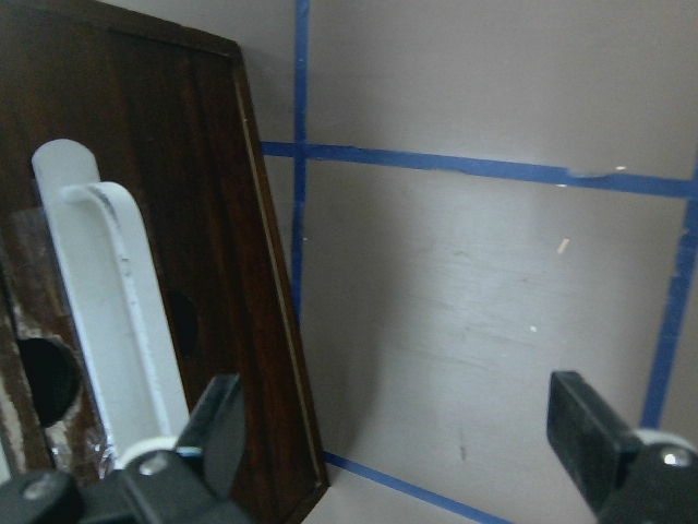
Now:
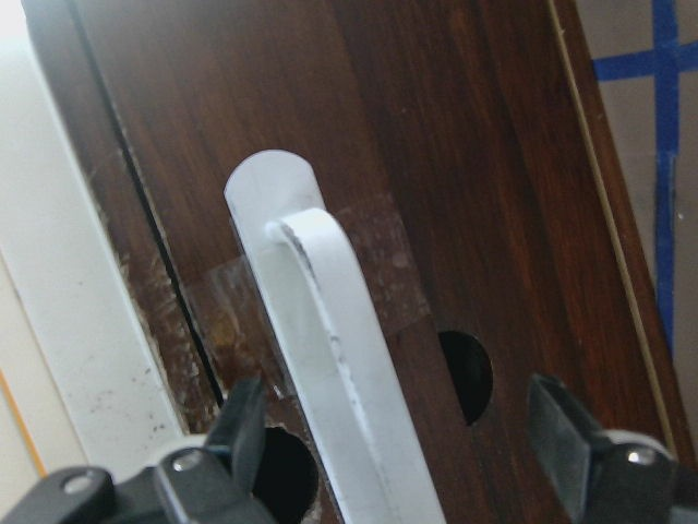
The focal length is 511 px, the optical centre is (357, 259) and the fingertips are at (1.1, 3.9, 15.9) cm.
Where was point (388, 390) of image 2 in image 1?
[155, 299]
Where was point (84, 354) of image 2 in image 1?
out of view
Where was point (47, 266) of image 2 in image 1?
out of view
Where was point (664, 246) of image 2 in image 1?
[296, 258]
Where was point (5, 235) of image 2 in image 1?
out of view
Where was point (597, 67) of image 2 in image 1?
[263, 146]
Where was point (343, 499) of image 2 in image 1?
[100, 394]
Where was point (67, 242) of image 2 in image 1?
out of view
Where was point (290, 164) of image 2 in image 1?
[81, 152]
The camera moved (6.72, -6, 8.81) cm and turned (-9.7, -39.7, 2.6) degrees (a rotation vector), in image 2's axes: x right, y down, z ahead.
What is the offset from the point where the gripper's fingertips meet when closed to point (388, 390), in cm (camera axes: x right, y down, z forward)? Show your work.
Same point in image 1: (155, 299)
Lens distortion: small
Corrected for the turn = (155, 299) rotated by (9.7, 39.7, -2.6) degrees = (525, 209)
Parallax in y = 209 - 390 = -181 px
Pixels from centre = 209 - 259 = -50 px
Depth = (focal length * move down - pixels from centre * move ahead) / parallax = (511 * (-6) - (-50) * 8.81) / (-181) = (-3066 - (-440.5)) / (-181) = -2625.5 / (-181) = 14.5 cm
Right of the camera = (x - centre x) * depth / focal length = (388 - 357) * 14.5 / 511 = 0.9 cm
Down from the camera = (y - centre y) * depth / focal length = (390 - 259) * 14.5 / 511 = 3.7 cm
Offset = (right, down, depth) - fingertips = (0.9, 3.7, 14.5) - (1.1, 3.9, 15.9) = (-0.2, -0.2, -1.4) cm
If I closed now, would that point be between the fingertips? yes
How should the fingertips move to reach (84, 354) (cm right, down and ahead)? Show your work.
Same point in image 1: out of view, so can't triangulate
Depth by eye: about 15.3 cm
Right of the camera = (x - centre x) * depth / focal length = (84 - 357) * 15.3 / 511 = -8.2 cm
Down from the camera = (y - centre y) * depth / focal length = (354 - 259) * 15.3 / 511 = 2.8 cm
Offset = (right, down, depth) - fingertips = (-8.2, 2.8, 15.3) - (1.1, 3.9, 15.9) = (-9.3, -1.1, -0.6) cm
If I closed now, would that point be between the fingertips? no
